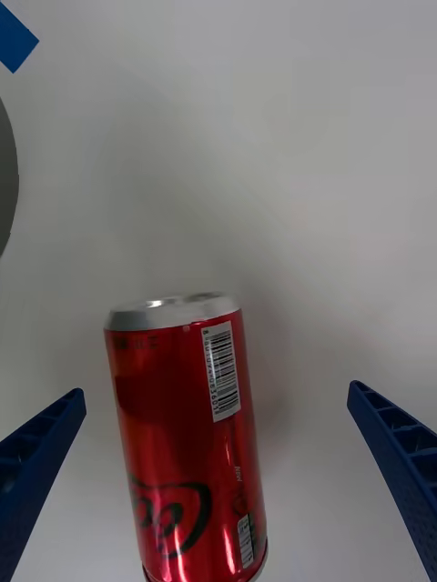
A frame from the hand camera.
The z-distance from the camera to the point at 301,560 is 17.2 cm.
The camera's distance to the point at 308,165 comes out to 15.5 cm.
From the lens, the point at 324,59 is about 15.0 cm away.
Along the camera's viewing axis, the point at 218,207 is 16.0 cm out.
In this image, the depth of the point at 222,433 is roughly 12.0 cm.
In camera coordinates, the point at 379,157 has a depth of 15.2 cm.
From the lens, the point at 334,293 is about 15.9 cm away.
